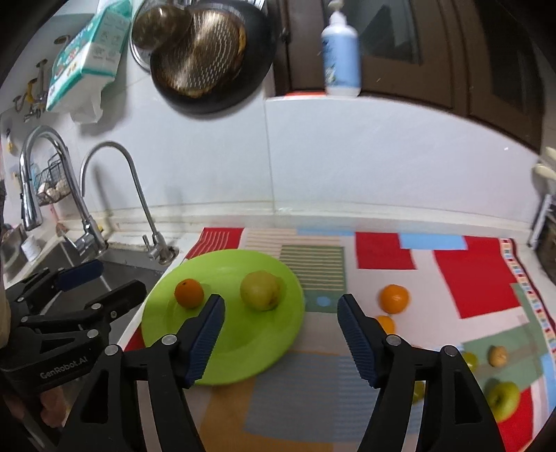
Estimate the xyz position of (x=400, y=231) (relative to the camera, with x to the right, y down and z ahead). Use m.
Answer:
(0.220, -0.015, 0.349)

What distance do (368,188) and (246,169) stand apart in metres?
0.216

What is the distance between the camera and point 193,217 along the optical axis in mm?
420

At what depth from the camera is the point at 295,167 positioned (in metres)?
0.343

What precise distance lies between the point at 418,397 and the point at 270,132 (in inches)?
15.67

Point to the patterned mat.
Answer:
(480, 278)

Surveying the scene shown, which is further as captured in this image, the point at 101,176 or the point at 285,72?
the point at 101,176

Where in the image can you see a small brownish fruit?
[498,355]

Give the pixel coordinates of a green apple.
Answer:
(503,400)

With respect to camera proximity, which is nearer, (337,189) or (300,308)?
(300,308)

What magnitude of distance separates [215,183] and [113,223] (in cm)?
38.5

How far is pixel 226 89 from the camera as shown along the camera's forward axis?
25.3 cm

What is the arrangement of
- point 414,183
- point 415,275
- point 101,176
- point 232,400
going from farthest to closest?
point 101,176
point 414,183
point 415,275
point 232,400

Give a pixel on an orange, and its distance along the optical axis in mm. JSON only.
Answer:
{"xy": [393, 298], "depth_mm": 222}

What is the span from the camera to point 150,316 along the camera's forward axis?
0.233 meters

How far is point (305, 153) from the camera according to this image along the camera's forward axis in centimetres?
32.6

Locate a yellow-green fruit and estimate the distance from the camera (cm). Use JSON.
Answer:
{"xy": [261, 290], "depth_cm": 23.7}

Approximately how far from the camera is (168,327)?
9.09 inches

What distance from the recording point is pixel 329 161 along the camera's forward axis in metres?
0.327

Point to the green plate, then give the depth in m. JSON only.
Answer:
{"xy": [222, 365], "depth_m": 0.189}

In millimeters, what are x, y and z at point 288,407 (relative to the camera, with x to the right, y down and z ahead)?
(8, 160, 157)

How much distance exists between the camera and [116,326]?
0.261m

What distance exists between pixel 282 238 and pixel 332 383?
0.831 ft
